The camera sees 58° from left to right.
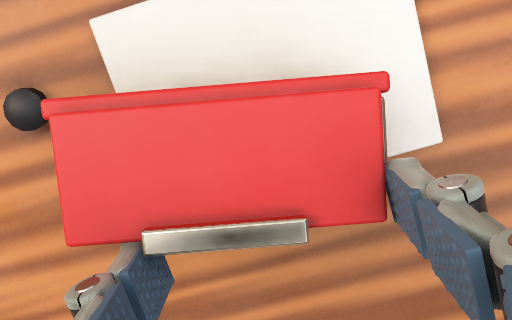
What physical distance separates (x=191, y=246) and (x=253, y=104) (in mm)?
55

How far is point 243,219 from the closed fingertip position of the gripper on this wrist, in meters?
0.01

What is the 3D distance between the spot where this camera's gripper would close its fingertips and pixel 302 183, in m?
0.02

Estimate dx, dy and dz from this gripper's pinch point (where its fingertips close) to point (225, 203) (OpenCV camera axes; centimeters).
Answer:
(-1.8, -1.4, 0.2)

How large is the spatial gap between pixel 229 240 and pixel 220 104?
0.159 ft

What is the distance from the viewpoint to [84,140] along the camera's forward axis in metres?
0.17

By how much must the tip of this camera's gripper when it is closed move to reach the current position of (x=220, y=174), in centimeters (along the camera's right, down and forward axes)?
(-1.9, -2.5, 0.1)

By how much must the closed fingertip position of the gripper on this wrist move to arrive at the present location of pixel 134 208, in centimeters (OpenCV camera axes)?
(-5.1, -1.2, 0.2)

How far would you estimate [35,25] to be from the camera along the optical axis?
0.21 m

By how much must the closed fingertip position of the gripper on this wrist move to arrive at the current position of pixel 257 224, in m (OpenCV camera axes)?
(-0.006, -0.007, -0.003)

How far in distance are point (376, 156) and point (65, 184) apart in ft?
0.37

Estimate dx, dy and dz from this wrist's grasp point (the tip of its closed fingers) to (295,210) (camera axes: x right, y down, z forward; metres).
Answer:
(0.008, -0.012, 0.002)

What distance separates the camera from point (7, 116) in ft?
0.70

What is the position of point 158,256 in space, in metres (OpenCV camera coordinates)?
(-0.038, 0.038, 0.182)

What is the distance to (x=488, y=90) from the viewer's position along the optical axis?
21.3 centimetres

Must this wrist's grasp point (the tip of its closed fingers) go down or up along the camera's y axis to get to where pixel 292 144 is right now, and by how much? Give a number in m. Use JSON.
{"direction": "up", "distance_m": 0.036}

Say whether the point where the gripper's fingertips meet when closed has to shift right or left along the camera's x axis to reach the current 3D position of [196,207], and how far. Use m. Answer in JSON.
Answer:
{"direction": "left", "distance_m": 0.028}

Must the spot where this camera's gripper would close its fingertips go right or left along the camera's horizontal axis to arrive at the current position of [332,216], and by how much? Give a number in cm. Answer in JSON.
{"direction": "right", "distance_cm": 2.2}

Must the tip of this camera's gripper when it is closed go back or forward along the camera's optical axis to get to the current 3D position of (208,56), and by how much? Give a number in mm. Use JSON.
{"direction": "forward", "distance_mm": 42}

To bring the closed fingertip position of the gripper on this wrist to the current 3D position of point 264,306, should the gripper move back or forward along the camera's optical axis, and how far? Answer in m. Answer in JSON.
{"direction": "forward", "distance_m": 0.078}
